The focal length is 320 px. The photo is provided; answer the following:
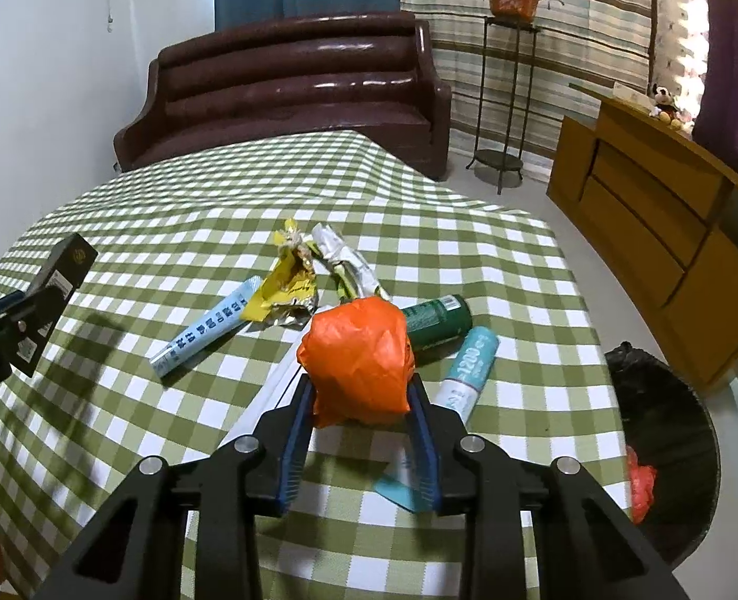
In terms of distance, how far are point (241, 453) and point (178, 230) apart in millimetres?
254

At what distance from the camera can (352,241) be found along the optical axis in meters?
0.227

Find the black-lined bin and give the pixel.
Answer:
(675, 426)

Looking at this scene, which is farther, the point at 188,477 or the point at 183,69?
the point at 183,69

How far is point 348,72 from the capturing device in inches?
62.88

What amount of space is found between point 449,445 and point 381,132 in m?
1.567

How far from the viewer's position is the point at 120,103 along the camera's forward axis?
1.461 meters

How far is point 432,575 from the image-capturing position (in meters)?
0.085

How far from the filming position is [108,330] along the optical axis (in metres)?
0.171

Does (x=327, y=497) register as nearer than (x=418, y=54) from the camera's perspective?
Yes

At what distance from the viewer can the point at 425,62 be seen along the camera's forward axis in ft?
4.818

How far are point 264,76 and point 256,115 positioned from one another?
31.3 centimetres

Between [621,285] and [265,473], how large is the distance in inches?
55.49

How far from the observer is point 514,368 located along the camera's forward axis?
0.149m

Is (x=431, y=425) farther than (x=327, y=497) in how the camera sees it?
No

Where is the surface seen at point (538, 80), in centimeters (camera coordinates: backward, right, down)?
(-127.0, 92.2, -118.6)

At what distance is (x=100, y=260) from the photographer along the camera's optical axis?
23.3 cm

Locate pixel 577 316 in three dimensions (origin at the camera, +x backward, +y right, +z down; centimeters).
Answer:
(-17.3, 13.2, 1.0)
